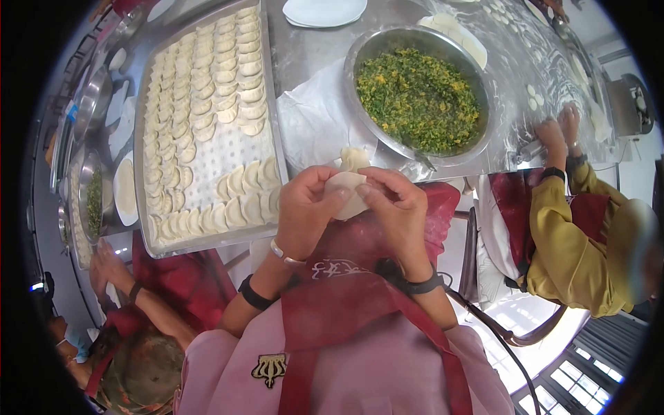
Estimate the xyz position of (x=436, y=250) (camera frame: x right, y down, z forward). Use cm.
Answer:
(20.5, 9.8, 45.2)

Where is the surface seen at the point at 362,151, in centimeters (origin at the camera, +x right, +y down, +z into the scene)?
(2.8, -9.9, 36.9)

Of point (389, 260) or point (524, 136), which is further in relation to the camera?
point (524, 136)

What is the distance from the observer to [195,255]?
1.685 feet

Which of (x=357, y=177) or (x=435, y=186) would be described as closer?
(x=357, y=177)

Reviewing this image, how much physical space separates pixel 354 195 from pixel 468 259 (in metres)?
0.56

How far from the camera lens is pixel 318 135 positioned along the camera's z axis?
1.192 ft

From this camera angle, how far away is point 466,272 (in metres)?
0.63

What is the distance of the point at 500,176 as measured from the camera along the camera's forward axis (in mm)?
485

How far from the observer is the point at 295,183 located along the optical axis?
0.25 m

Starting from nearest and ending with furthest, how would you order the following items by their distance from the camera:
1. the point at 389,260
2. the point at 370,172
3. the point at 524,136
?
the point at 370,172 → the point at 389,260 → the point at 524,136

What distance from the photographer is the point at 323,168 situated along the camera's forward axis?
0.26 metres

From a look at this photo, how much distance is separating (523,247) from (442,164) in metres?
0.38

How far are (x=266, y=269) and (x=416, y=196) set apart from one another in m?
0.21

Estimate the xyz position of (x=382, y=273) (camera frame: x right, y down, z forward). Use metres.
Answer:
(0.056, 0.105, 0.326)

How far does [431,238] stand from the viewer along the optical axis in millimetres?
468

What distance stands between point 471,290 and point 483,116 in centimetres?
56.7

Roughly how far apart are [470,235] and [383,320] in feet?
1.88

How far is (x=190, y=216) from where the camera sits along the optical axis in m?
0.34

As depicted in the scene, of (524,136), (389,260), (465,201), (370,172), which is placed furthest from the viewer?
(465,201)

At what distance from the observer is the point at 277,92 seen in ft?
1.18

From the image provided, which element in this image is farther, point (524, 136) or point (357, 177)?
point (524, 136)

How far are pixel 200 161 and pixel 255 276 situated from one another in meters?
0.28
